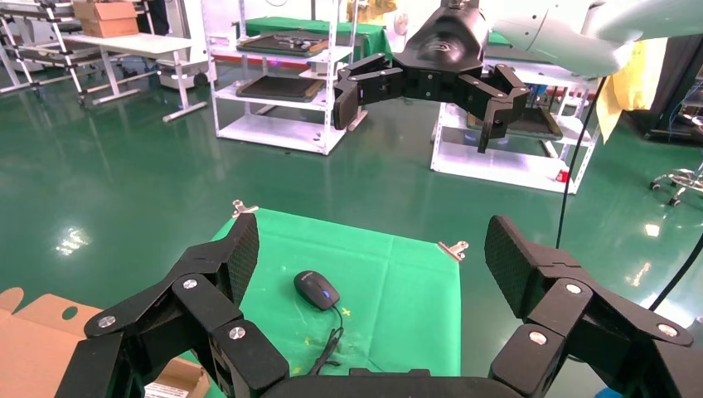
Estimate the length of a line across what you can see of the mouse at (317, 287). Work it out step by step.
Physical span: about 5.4 cm
Edge pixels: (306, 299), (326, 279)
Apparent span = sqrt((326 - 306)^2 + (299 - 279)^2) = 28 px
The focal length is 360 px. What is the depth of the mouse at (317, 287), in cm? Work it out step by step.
Distance = focal length * physical span / apparent span = 360 * 5.4 / 28 = 69.4 cm
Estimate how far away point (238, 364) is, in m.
0.08
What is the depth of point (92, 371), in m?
0.08
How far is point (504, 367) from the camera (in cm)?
7.6
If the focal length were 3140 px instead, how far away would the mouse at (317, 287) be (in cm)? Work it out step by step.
Distance = focal length * physical span / apparent span = 3140 * 5.4 / 28 = 605.6 cm
